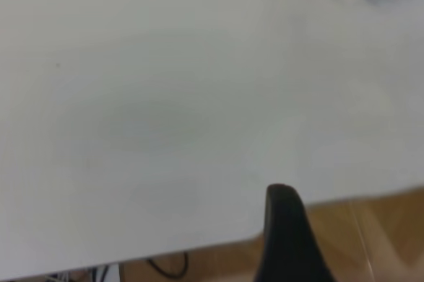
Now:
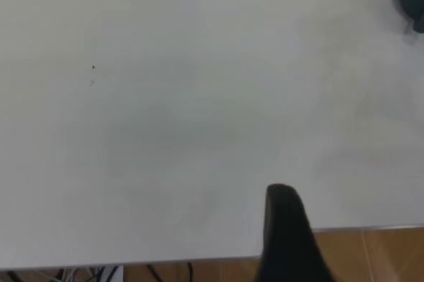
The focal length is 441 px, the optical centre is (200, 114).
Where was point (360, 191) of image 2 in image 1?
[339, 162]
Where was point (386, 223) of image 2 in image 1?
[367, 190]
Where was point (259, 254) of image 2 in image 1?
[247, 236]
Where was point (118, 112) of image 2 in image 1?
[89, 110]
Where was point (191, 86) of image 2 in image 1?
[160, 76]
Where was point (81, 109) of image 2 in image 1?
[49, 112]
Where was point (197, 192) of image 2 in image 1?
[179, 183]
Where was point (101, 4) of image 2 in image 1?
[57, 0]
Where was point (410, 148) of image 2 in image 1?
[384, 114]
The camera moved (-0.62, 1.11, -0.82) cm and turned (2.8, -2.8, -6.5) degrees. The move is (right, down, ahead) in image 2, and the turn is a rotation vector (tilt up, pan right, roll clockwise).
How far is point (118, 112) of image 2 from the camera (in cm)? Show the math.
In image 1: (89, 110)
Lens distortion: small
With the camera's turn undone = (89, 110) rotated by (-2.8, 2.8, 6.5) degrees = (112, 120)
Disparity in y = 120 - 112 = 8 px, too small to triangulate
Depth by eye: about 52.5 cm
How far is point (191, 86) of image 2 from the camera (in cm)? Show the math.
In image 1: (160, 76)
Lens distortion: small
With the camera's turn undone = (160, 76) rotated by (-2.8, 2.8, 6.5) degrees = (185, 95)
Disparity in y = 95 - 86 = 9 px, too small to triangulate
Depth by eye: about 54.1 cm
